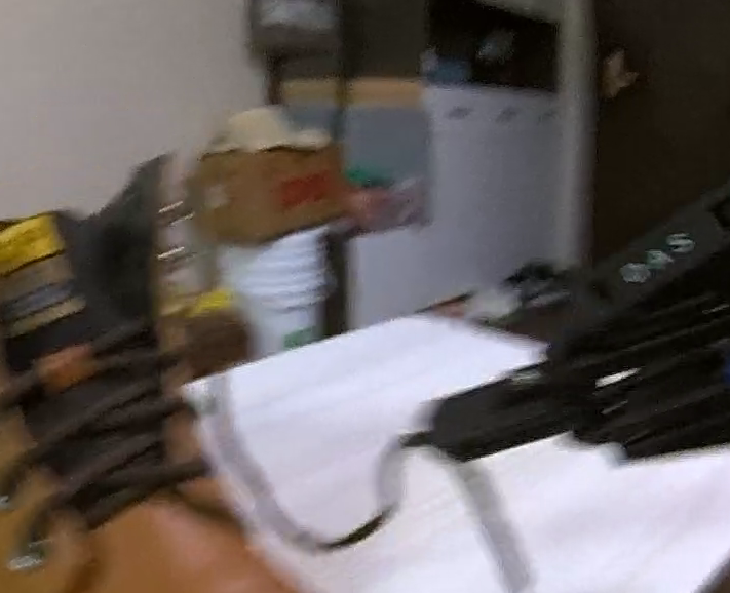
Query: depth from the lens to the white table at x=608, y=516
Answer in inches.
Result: 15.3 in
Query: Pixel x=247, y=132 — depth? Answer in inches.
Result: 93.1 in
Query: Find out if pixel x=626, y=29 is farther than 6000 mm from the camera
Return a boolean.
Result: false
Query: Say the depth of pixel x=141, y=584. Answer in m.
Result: 0.198 m
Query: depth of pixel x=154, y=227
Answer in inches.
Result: 10.2 in
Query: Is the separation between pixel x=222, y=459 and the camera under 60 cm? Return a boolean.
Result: true
